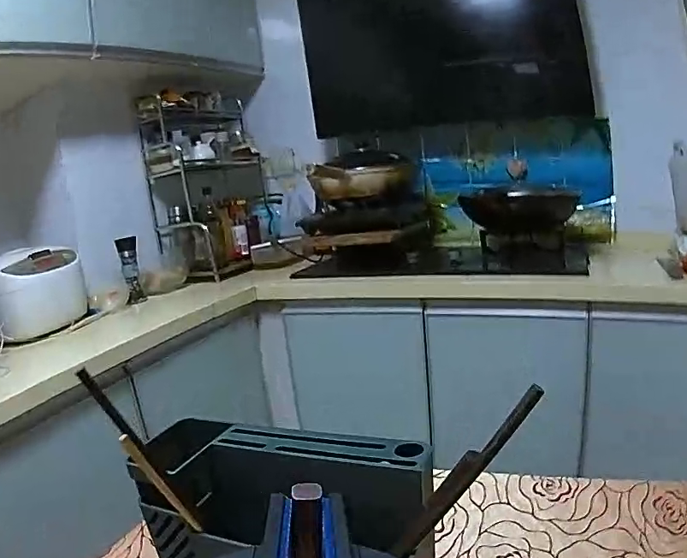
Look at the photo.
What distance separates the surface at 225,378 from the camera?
121.2 centimeters
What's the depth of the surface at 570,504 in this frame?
46.5 centimeters
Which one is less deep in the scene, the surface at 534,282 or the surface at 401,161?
the surface at 534,282
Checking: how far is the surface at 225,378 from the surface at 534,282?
73.2 centimeters
